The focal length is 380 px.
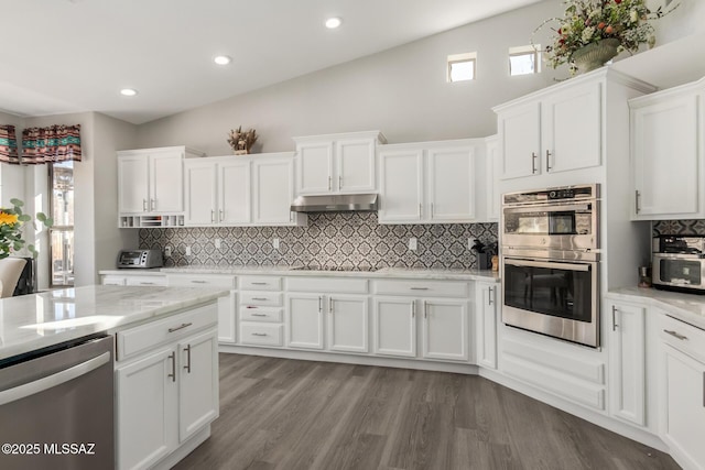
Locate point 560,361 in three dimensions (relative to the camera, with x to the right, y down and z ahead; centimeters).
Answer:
(147, 89, 271)

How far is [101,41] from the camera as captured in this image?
3174 millimetres

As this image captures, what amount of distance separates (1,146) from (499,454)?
5.75 m

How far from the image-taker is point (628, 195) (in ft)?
8.45

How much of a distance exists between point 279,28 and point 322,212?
74.0 inches

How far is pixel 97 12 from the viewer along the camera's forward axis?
2826mm

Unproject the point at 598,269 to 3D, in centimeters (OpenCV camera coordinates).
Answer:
(161, 22, 250)

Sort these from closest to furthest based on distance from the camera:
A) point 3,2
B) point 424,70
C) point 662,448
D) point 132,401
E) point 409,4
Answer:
point 132,401, point 662,448, point 3,2, point 409,4, point 424,70

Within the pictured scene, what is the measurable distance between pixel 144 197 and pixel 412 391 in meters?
3.77

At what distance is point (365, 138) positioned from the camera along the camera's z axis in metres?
3.88

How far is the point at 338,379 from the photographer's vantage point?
3.32m

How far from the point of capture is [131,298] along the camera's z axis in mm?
2084

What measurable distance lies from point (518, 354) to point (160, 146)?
4770 mm

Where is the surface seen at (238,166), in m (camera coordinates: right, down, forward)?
(-1.28, -0.77, 4.32)

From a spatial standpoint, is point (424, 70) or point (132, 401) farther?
point (424, 70)

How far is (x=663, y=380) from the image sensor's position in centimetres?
214

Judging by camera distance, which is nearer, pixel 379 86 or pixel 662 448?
pixel 662 448

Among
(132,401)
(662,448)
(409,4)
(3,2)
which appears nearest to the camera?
(132,401)

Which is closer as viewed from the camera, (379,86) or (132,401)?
(132,401)

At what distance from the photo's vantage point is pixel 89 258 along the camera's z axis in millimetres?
4414

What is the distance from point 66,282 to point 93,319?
3.97m

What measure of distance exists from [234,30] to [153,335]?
268cm

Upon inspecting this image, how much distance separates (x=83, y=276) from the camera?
4.45 meters
